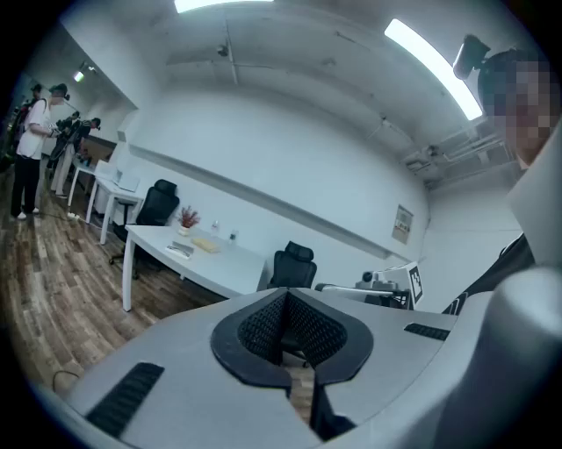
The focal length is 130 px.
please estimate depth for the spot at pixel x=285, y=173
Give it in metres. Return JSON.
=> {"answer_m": 1.5}
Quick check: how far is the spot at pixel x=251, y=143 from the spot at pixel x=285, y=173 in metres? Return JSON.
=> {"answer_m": 0.6}
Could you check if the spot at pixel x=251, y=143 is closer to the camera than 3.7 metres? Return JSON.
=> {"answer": true}
